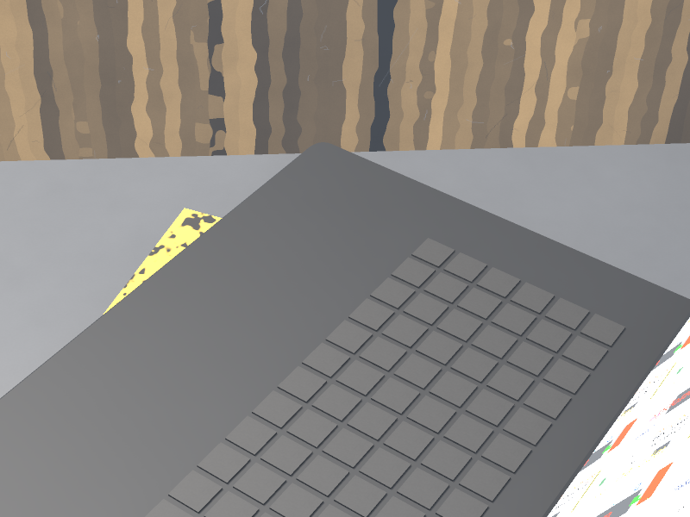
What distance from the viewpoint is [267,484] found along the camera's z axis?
1.815ft

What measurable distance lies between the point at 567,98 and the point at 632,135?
5.7cm

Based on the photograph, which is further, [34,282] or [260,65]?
[260,65]

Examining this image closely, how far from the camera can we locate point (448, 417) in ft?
1.92

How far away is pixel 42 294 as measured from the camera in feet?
2.15

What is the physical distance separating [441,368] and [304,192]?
14.5 cm

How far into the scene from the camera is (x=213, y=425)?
578 mm

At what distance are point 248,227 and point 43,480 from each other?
0.19 m

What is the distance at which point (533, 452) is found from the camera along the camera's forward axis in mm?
573

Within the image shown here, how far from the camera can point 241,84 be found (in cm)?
81.1

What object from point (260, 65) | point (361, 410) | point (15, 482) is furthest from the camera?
point (260, 65)

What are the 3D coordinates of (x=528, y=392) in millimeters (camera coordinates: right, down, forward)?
(83, 61, 600)

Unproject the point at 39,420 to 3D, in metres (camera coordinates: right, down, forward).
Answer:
(-0.133, 0.071, 0.576)

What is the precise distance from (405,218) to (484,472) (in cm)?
17.3

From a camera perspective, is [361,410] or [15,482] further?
[361,410]

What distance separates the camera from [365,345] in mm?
620

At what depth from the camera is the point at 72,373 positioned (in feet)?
1.96

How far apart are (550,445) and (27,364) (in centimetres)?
24.4

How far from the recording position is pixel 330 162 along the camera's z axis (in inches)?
28.60

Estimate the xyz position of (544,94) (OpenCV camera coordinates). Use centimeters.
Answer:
(12.6, -10.4, 83.8)

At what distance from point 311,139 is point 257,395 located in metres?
0.29

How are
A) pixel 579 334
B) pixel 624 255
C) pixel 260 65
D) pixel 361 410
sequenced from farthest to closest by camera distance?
pixel 260 65
pixel 624 255
pixel 579 334
pixel 361 410

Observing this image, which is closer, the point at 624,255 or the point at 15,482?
the point at 15,482
